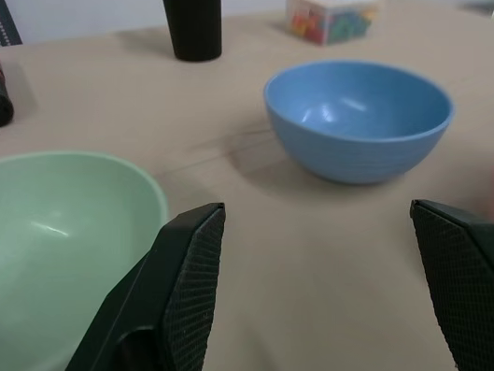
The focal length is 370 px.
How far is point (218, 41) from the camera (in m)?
0.472
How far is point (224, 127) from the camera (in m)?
0.333
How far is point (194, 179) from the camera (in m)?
0.273
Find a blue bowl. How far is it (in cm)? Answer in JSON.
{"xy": [359, 119], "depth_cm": 31.6}
